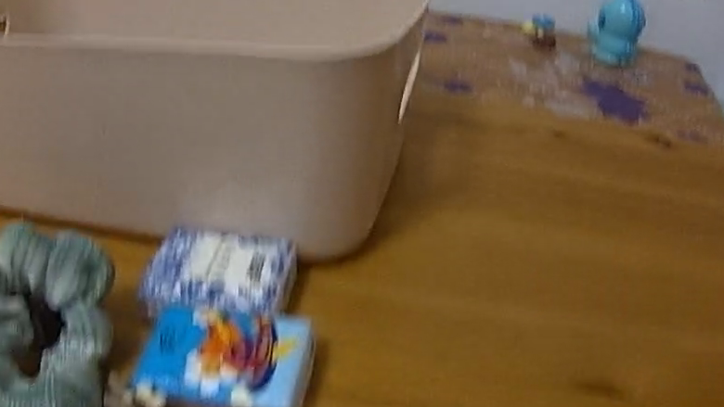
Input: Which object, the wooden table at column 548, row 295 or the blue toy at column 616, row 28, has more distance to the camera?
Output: blue toy
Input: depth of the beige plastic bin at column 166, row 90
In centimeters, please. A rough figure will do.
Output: 28
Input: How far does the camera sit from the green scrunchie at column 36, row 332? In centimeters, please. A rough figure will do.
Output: 28
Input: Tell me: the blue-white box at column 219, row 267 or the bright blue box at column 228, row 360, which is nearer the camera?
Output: bright blue box
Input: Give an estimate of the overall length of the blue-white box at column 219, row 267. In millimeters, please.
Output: 70
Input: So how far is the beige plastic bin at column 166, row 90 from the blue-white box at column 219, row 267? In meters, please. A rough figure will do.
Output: 0.08
